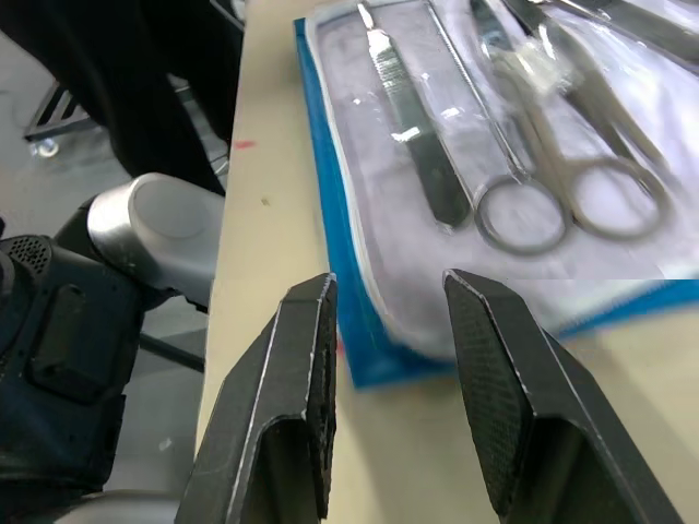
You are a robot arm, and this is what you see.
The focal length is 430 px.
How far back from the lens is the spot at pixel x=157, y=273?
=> Roughly 30.8 cm from the viewpoint.
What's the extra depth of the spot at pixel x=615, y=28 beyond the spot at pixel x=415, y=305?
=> By about 3.8 cm.
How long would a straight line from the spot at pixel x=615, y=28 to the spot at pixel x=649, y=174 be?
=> 6.4 cm
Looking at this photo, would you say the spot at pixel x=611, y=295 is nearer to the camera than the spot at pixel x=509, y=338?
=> nope
